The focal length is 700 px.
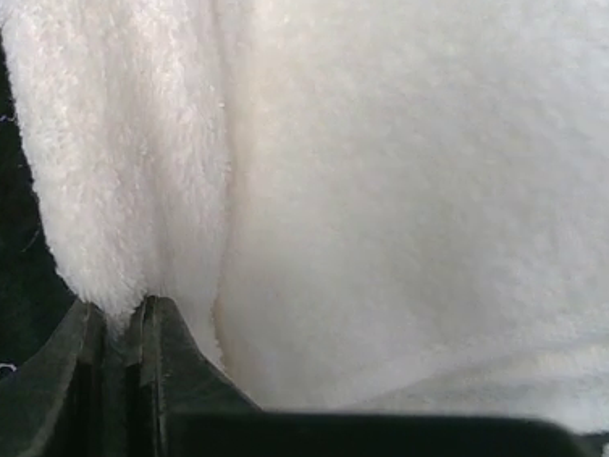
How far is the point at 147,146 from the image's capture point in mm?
138

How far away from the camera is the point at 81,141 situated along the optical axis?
0.421 feet

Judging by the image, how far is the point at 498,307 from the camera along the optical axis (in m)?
0.161

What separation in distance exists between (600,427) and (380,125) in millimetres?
78

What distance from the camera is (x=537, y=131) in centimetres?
15.8

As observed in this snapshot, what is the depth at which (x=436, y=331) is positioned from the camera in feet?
0.541

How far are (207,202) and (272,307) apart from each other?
0.037 metres

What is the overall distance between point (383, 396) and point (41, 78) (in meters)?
0.105

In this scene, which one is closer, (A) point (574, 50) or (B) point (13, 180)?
(A) point (574, 50)

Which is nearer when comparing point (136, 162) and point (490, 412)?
point (136, 162)

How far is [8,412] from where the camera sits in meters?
0.078

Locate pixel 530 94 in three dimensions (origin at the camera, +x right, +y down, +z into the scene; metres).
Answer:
(0.046, -0.028, 0.158)

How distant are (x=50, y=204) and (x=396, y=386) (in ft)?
0.293

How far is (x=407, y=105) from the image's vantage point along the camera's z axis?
0.166m

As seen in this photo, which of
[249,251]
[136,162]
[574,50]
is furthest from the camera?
[249,251]

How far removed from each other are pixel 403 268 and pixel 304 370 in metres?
0.035

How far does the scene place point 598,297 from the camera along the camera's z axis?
0.155 m

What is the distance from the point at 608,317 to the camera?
0.154 m

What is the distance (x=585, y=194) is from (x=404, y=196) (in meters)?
0.036

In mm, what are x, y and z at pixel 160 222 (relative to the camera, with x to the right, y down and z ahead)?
(-29, -1, 140)

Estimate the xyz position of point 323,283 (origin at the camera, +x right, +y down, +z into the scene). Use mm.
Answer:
(4, 13, 174)

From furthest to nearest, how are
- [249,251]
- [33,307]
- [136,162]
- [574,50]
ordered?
[33,307]
[249,251]
[574,50]
[136,162]

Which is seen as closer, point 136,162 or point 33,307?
point 136,162
